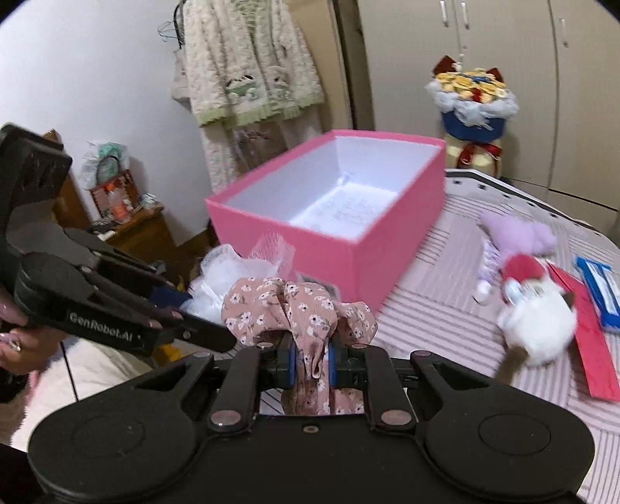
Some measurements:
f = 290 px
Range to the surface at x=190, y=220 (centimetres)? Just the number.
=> 160.9
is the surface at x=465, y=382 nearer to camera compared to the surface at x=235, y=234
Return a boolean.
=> True
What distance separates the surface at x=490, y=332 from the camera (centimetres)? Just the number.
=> 24.5
